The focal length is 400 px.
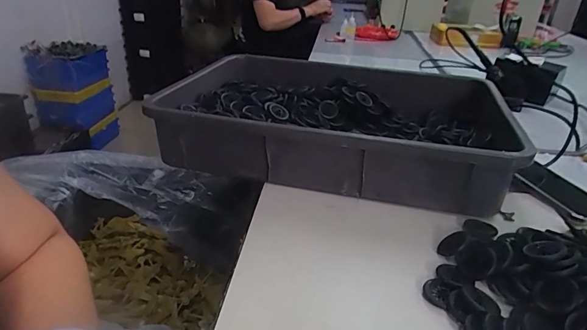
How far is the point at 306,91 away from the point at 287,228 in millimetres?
351

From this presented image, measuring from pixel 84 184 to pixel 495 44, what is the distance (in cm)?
139.3

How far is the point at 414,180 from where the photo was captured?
0.50 metres

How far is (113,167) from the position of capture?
77.4 centimetres

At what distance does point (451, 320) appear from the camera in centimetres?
36.6

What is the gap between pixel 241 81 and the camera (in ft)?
2.55

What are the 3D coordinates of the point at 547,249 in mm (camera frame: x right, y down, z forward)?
(244, 82, 385)

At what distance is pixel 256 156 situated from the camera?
20.97 inches

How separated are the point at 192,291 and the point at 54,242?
482 millimetres

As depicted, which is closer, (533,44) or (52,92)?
(533,44)

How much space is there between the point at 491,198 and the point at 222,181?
18.58 inches

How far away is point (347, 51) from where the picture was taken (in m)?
1.44

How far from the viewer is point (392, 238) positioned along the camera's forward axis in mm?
470

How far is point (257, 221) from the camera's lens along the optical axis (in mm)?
482

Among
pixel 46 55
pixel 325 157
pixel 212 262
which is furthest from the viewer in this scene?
pixel 46 55

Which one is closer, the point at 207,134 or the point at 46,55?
the point at 207,134

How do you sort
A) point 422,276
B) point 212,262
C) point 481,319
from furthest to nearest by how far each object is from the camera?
point 212,262 > point 422,276 > point 481,319

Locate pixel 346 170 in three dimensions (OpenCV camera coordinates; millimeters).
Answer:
(68, 7, 511)

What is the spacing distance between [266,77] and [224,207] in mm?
266

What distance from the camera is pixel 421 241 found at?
1.513 ft

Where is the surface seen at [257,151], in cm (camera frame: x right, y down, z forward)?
(-4.8, -1.8, 52.8)

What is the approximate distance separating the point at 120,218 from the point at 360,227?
0.59m

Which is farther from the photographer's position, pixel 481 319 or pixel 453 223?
pixel 453 223
